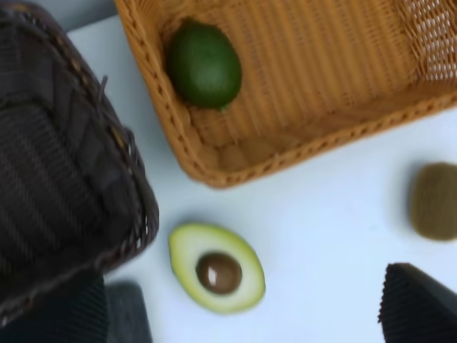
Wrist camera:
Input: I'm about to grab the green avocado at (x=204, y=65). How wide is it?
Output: About 68mm
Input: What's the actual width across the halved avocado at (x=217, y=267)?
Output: About 65mm
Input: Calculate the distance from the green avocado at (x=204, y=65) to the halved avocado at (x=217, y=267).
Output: About 163mm
